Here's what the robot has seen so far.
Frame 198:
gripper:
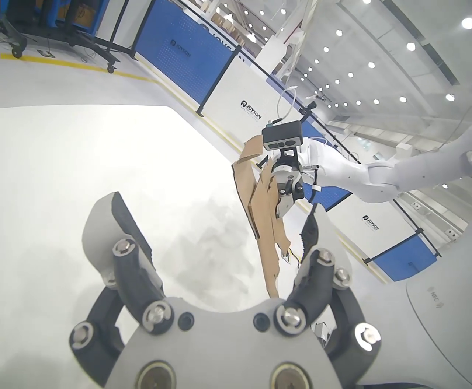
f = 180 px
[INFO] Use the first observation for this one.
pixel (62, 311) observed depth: 0.16 metres
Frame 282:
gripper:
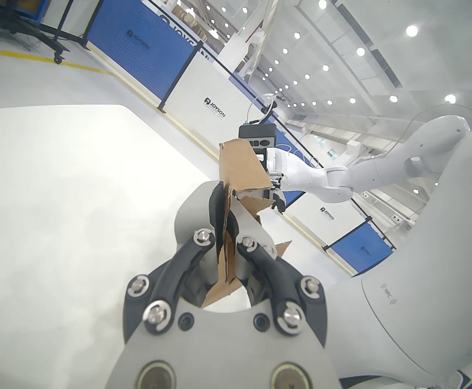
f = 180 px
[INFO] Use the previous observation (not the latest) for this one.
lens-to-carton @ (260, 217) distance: 0.19 metres
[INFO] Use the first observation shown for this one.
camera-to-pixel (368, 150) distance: 5.15 metres
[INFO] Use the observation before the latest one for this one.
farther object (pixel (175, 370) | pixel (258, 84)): pixel (258, 84)
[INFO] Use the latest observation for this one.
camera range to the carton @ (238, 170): 0.11 metres
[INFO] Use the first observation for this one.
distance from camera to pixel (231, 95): 2.82 metres
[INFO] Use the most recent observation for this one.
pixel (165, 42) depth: 2.46 metres
